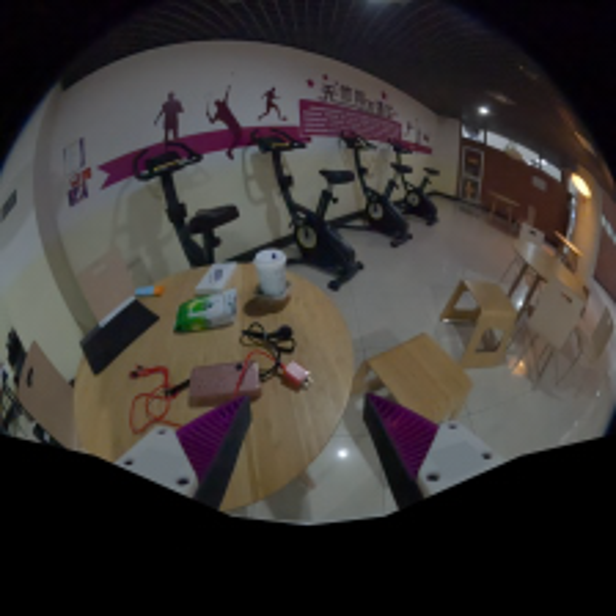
Does the surface at (136, 204) lie beyond 0.7 meters of the camera? Yes or no?
Yes.
Nearer to camera: the surface at (185, 171), or the surface at (180, 292)?
surface at (180, 292)
Say the depth of the surface at (287, 213). I need it in metres. Digits only.
2.69
Which one is less deep in the scene, the surface at (380, 325) or the surface at (339, 350)?
surface at (339, 350)
